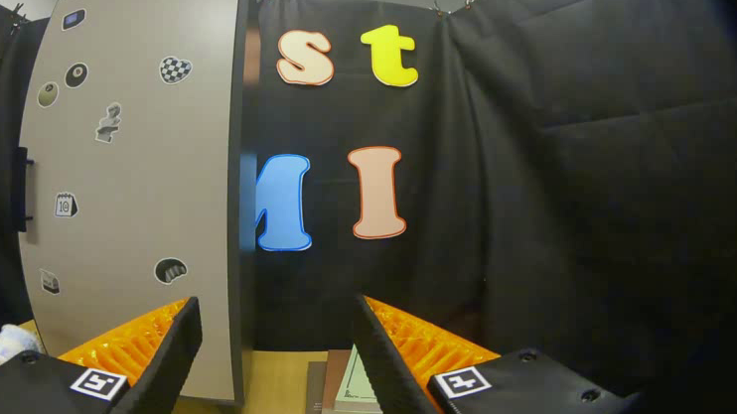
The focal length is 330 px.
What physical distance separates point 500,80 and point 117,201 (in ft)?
3.479

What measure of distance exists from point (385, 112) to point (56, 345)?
3.709ft

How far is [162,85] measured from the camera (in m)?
0.361

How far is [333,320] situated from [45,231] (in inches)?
33.46

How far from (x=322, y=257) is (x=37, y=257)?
76.4 cm

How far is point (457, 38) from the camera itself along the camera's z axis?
3.402ft

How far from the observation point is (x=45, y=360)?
0.048 m

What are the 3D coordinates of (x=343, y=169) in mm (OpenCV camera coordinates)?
(-77, -132, 982)

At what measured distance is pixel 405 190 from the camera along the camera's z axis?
1017 mm

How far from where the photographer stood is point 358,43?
3.347 feet

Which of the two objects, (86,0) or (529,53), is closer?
(86,0)

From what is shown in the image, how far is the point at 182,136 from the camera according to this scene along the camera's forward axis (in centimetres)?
38.1

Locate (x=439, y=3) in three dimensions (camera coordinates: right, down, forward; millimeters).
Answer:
(465, -1154, 1339)

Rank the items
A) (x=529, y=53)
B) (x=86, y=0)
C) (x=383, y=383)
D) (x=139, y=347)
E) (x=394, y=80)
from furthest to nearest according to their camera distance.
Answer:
(x=394, y=80) > (x=529, y=53) > (x=86, y=0) > (x=383, y=383) > (x=139, y=347)

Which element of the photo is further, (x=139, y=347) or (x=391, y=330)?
(x=391, y=330)

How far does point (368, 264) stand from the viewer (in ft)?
3.258

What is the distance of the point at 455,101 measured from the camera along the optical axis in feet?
3.371

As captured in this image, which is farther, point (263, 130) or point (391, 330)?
point (263, 130)

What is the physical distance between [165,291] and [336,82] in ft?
2.896

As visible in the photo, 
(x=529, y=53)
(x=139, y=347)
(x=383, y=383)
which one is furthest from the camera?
(x=529, y=53)

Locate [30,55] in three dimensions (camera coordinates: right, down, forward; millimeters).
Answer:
(-937, -484, 413)

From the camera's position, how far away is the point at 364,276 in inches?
39.03
